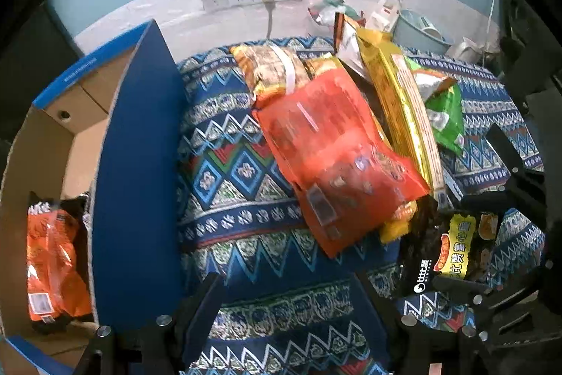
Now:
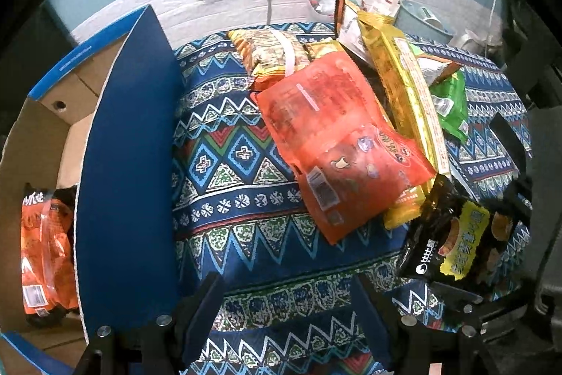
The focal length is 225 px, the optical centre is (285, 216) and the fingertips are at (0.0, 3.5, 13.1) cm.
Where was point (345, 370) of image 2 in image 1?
out of view
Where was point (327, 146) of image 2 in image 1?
[326, 165]
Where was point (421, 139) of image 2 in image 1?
[416, 156]
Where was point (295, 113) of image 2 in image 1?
[296, 132]
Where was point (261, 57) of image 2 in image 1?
[262, 75]
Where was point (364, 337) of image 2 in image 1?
[361, 344]
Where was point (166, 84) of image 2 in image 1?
[170, 99]
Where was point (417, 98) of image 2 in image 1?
[413, 116]
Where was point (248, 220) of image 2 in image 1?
[250, 235]
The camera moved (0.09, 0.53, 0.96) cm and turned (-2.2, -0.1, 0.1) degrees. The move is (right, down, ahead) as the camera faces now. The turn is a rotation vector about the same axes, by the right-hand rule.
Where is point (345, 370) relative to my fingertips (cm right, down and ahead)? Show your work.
Same point in image 1: out of view, so can't triangulate
Depth ≈ 14.1 cm
Right of the camera ≈ 4.7 cm
Down from the camera ≈ 12.0 cm
From the fingertips = (right, down, depth) − fingertips = (4.7, 12.0, 14.1) − (0.0, 3.5, 13.1) = (4.7, 8.5, 1.0) cm
Between the fingers? no
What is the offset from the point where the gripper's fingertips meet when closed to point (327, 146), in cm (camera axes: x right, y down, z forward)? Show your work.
Same point in image 1: (326, 165)
Lens distortion: too large to triangulate
Depth ≈ 16.0 cm
Right of the camera ≈ 3.2 cm
Down from the camera ≈ -5.2 cm
From the fingertips = (right, down, depth) − fingertips = (3.2, -5.2, 16.0) − (0.0, 3.5, 13.1) = (3.2, -8.7, 2.9) cm
Between the fingers? no
